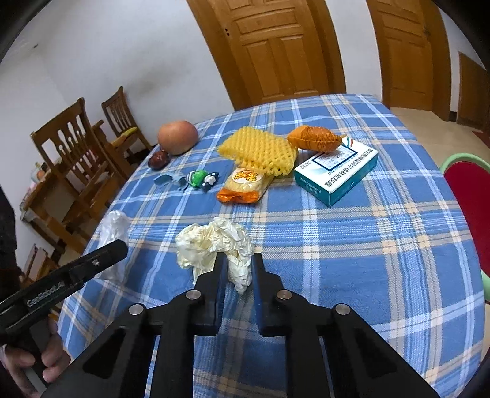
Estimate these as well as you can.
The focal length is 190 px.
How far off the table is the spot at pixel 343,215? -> 0.000 meters
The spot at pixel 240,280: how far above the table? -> 0.018 meters
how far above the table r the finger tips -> 0.022 meters
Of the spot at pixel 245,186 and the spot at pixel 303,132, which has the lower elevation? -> the spot at pixel 245,186
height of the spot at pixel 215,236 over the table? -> 0.035 meters
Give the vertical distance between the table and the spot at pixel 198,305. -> 0.065 meters
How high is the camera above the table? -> 0.137 meters
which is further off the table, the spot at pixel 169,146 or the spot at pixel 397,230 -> the spot at pixel 169,146
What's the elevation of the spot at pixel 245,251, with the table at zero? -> 0.024 meters
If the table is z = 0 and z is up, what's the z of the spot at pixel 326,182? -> 0.019 meters
